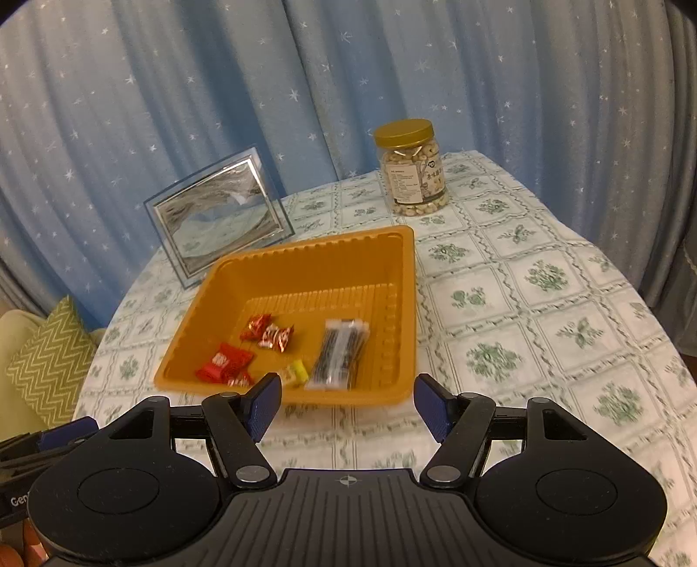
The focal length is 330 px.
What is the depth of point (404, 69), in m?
0.56
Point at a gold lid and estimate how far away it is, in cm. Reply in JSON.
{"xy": [407, 132], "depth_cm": 42.0}
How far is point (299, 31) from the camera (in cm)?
48.5
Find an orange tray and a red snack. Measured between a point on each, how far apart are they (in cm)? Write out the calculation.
Orange tray: pixel (356, 274), depth ≈ 39.7 cm
Red snack: pixel (257, 323), depth ≈ 38.9 cm
Gap in the image plane ≈ 13.5 cm
Depth gap = 39.7 - 38.9 = 0.8 cm
Straight-line distance = √(gap in the image plane² + depth gap²) = √(13.5² + 0.8²) = 13.5 cm
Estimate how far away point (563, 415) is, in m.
0.07
